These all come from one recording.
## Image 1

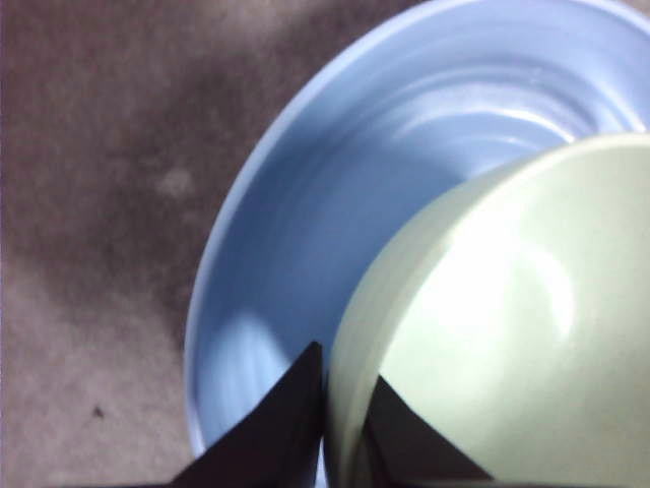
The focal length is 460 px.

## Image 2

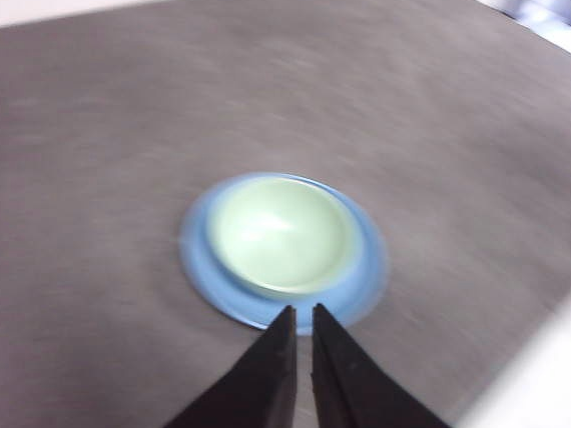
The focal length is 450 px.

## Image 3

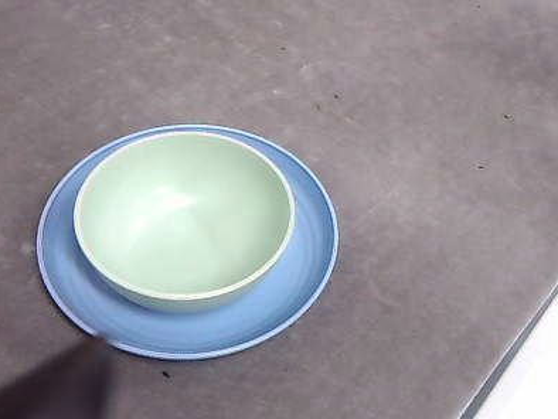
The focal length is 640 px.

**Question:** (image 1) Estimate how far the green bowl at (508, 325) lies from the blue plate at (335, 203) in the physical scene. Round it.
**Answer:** 3 inches

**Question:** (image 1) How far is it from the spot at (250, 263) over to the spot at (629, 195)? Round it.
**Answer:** 4 inches

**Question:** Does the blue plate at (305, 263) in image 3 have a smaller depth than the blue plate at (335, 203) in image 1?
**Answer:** no

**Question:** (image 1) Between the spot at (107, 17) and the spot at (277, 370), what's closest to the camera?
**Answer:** the spot at (107, 17)

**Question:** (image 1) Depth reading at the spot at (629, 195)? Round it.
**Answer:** 5 inches

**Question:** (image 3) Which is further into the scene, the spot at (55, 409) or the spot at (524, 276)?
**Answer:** the spot at (524, 276)

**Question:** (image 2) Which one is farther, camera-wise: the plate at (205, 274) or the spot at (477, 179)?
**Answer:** the spot at (477, 179)

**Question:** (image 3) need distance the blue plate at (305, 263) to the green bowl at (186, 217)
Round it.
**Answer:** 4 inches

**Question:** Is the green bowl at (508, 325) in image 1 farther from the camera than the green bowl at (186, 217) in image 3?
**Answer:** no

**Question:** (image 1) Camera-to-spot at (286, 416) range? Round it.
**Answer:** 3 inches

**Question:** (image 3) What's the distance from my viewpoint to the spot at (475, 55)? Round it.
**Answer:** 26 inches

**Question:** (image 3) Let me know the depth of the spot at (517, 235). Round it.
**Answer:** 20 inches

